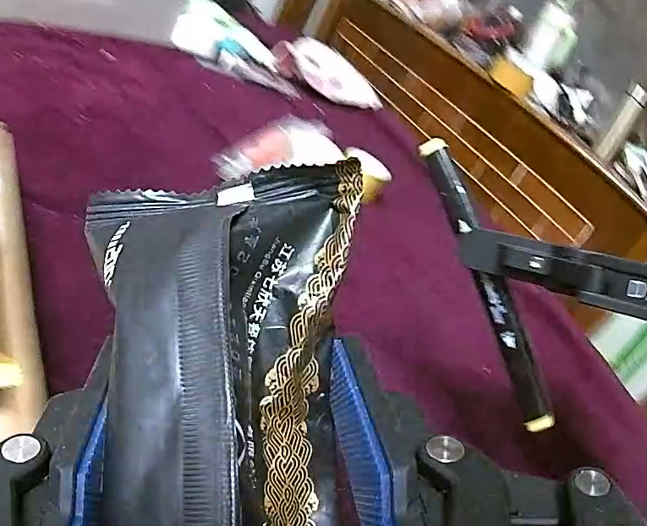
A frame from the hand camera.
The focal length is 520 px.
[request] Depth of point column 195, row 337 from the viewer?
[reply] 9.0 centimeters
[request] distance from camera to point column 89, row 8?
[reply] 46.2 centimeters
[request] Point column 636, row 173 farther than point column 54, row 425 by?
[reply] 88.5 centimeters
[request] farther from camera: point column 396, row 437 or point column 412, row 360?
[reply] point column 412, row 360
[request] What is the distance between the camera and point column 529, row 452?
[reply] 33.1 centimeters
